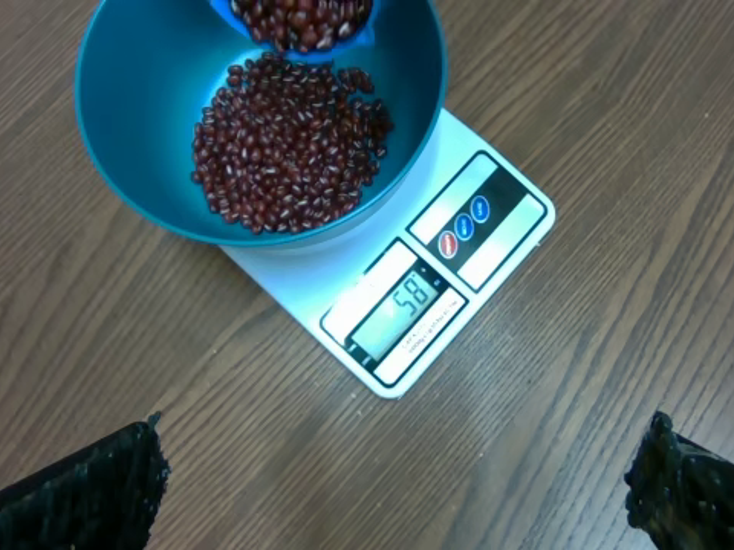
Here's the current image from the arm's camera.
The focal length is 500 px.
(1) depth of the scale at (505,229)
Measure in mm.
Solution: 286 mm.
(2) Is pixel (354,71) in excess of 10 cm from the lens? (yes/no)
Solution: Yes.
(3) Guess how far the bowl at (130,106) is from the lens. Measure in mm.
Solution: 258 mm.
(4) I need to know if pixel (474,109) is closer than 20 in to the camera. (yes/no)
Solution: Yes.
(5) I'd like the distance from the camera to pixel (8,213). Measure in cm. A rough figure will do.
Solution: 34 cm.
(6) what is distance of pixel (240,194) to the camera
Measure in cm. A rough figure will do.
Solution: 27 cm.
